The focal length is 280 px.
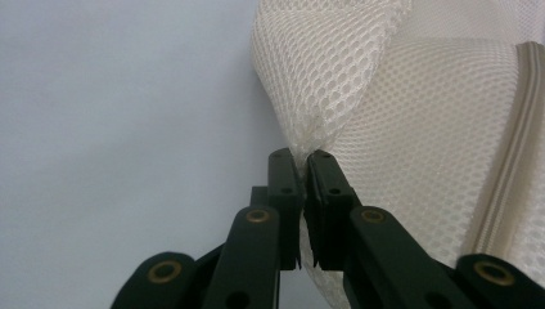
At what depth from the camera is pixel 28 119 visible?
0.507 feet

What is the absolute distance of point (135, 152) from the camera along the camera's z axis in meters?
0.166

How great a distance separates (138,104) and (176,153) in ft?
0.129

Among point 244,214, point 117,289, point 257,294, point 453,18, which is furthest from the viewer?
point 453,18

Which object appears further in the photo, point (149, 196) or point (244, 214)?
point (149, 196)

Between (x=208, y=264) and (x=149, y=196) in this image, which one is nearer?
(x=208, y=264)

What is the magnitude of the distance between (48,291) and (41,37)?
145 millimetres

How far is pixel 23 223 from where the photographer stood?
0.463ft

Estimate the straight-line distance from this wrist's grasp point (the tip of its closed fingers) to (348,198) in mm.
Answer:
38

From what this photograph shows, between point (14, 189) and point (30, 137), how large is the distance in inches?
1.15

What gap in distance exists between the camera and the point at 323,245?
8.0 cm

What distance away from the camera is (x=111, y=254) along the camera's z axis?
0.148 meters

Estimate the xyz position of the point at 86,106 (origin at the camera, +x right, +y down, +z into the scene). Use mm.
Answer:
(-111, -29, 165)

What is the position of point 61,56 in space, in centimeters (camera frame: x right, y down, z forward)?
(-12.9, -6.0, 16.8)

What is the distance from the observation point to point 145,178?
163mm

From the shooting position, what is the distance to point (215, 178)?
17.5 centimetres

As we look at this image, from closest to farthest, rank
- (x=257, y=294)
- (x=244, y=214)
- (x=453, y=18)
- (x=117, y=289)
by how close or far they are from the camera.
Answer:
(x=257, y=294)
(x=244, y=214)
(x=117, y=289)
(x=453, y=18)

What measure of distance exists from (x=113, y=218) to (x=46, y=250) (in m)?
0.033

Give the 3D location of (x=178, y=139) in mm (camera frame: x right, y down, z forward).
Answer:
(-59, -9, 175)

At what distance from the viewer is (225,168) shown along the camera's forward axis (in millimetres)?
178

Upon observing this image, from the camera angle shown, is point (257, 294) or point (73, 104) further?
point (73, 104)

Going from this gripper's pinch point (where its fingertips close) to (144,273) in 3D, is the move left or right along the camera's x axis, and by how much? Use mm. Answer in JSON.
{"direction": "left", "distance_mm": 35}

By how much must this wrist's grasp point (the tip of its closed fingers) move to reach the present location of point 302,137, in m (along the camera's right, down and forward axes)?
(0.003, -0.015, 0.008)

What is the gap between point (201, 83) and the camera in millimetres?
189

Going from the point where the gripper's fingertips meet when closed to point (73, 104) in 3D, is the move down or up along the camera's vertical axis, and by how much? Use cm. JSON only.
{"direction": "up", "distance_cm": 3.7}

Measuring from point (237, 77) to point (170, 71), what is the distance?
0.147 feet
